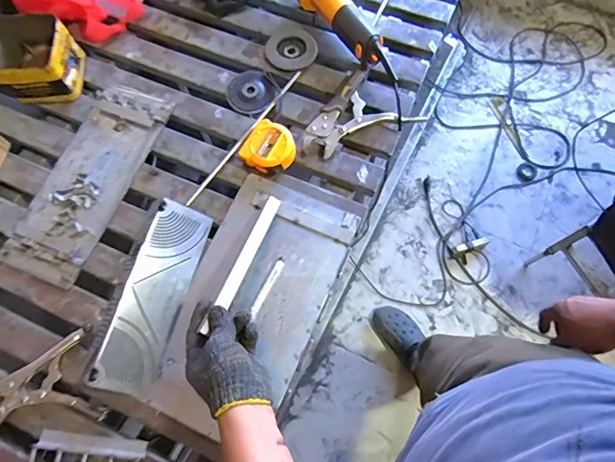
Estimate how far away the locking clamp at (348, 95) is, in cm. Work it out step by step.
Edges: (370, 69), (300, 147)
Physical span ≈ 18.0 cm
Span in pixels = √((370 - 300)² + (147 - 69)²) = 105 px
Focal length ≈ 420 px
Distance = focal length × physical span / span in pixels = 420 × 18.0 / 105 = 72.0 cm
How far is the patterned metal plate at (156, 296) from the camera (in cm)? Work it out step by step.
Edges: (179, 203), (113, 391)
Physical span ≈ 29.5 cm
Span in pixels = √((179 - 113)² + (391 - 203)²) = 199 px
Distance = focal length × physical span / span in pixels = 420 × 29.5 / 199 = 62.3 cm
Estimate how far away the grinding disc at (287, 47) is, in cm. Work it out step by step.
Edges: (264, 49), (318, 49)
Physical span ≈ 10.1 cm
Span in pixels = 318 - 264 = 54 px
Distance = focal length × physical span / span in pixels = 420 × 10.1 / 54 = 78.6 cm
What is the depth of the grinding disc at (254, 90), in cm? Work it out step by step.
Edges: (231, 107), (268, 78)
Physical span ≈ 8.5 cm
Span in pixels = √((268 - 231)² + (107 - 78)²) = 47 px
Distance = focal length × physical span / span in pixels = 420 × 8.5 / 47 = 76.0 cm
